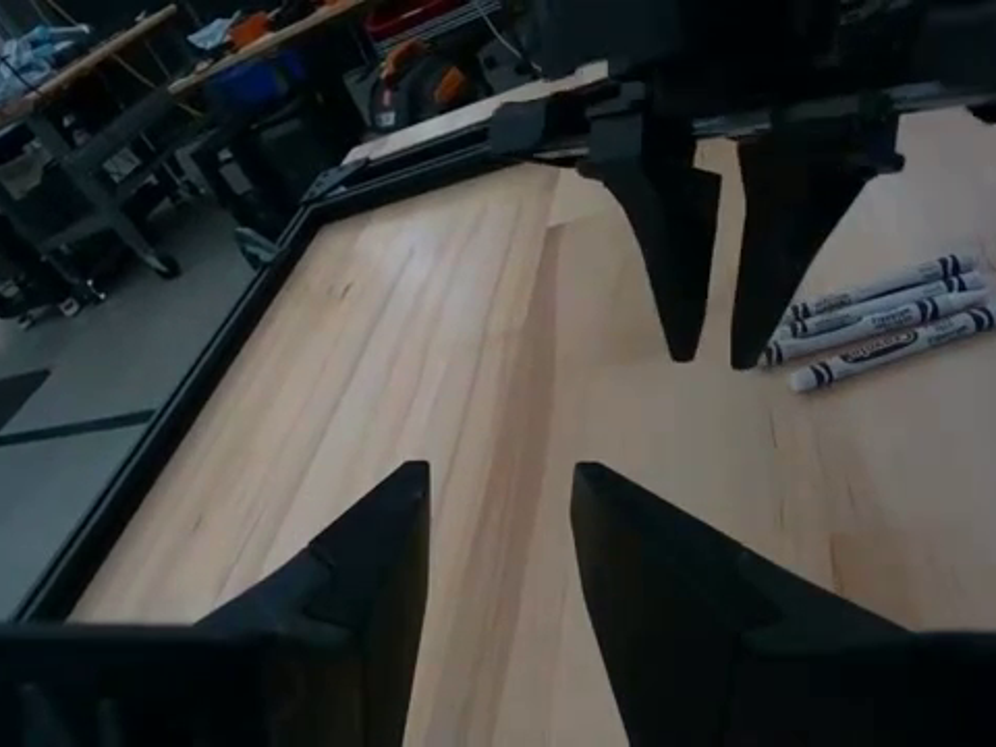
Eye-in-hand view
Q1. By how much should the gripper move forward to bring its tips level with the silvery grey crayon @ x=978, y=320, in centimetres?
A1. 15.6 centimetres.

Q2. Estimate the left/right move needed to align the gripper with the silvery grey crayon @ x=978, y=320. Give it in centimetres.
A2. Right by 19.7 centimetres.

